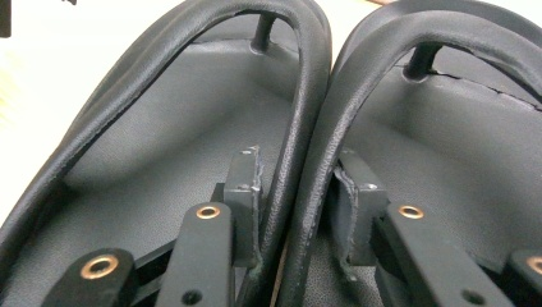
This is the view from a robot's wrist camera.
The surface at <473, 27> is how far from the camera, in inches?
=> Approx. 3.5 inches.
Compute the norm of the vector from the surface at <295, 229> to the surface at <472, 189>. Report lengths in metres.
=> Approx. 0.080 metres.
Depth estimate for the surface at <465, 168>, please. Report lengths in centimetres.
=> Approx. 11.6 centimetres.
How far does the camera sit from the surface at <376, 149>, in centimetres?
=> Approx. 12.3 centimetres.
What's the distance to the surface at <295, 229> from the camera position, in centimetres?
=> Approx. 7.7 centimetres.
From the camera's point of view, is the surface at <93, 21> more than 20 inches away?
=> No.
